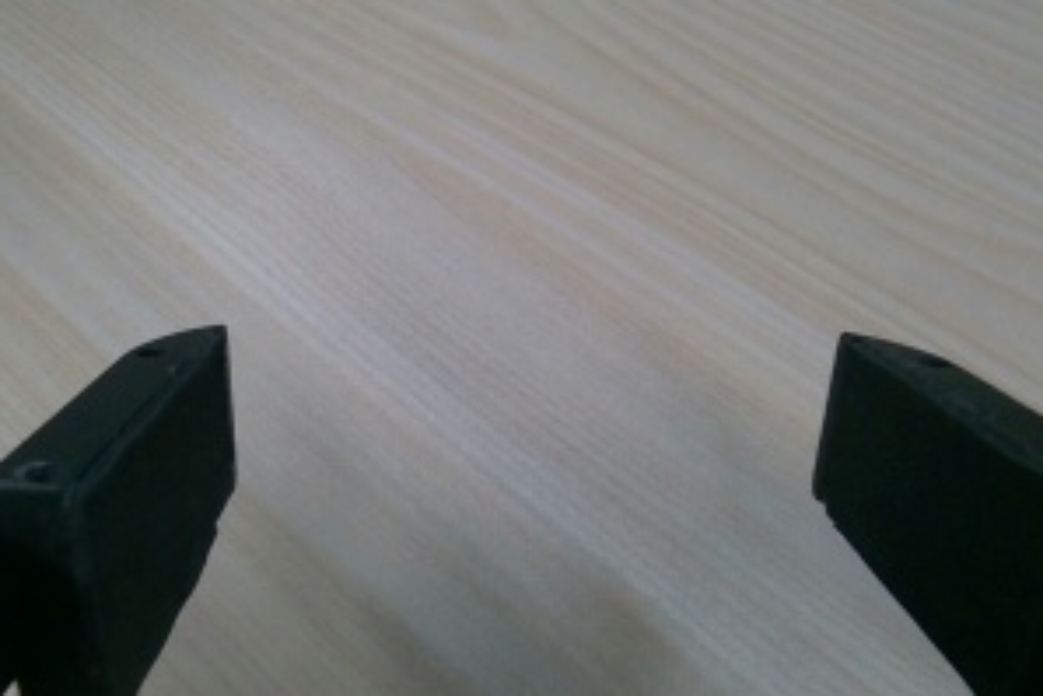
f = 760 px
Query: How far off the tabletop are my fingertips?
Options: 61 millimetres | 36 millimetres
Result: 36 millimetres
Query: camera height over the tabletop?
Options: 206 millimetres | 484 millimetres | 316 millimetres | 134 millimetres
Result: 134 millimetres
